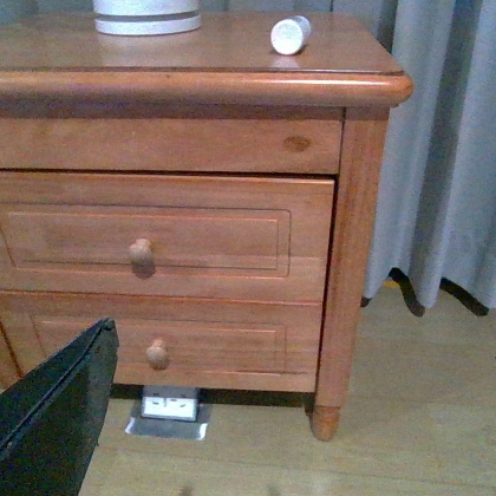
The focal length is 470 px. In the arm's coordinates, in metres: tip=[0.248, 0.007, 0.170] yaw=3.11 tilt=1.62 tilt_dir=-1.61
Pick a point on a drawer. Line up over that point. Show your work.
Drawer: pixel (215, 236)
Going straight down, the gripper lands: below the picture
Error right in the picture ~ -0.065 m
Error up in the picture ~ 0.350 m
Picture right, in the arm's axes = (cos(yaw), sin(yaw)) = (cos(3.11), sin(3.11)) = (-1.000, 0.032)
Picture up, in the arm's axes = (-sin(yaw), cos(yaw)) = (-0.032, -1.000)
Move = error right * picture right + error up * picture up = -0.065 * (-1.000, 0.032) + 0.350 * (-0.032, -1.000) = (0.054, -0.352) m
New position = tip + move = (0.248, 0.007) + (0.054, -0.352) = (0.302, -0.345) m
Distance to move = sqrt(0.054**2 + (-0.352)**2) = 0.356 m
Lined up before moving (within 0.02 m)? 0.356 >= 0.02, so no
